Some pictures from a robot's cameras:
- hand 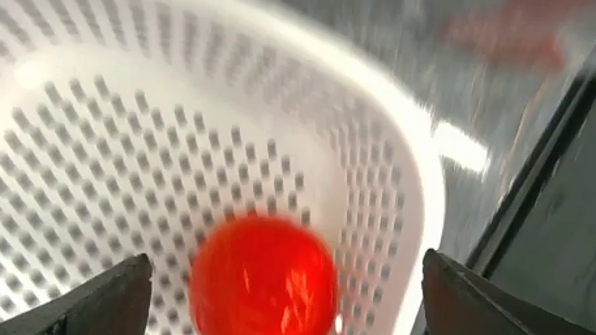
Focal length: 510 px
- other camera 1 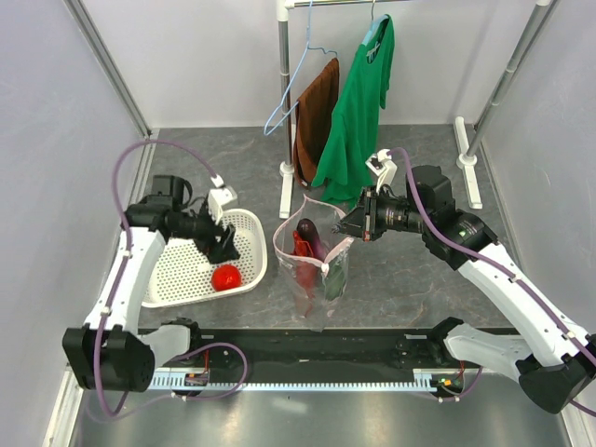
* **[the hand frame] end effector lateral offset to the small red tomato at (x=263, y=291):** 0.01 m left
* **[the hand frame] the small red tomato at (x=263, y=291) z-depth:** 0.23 m
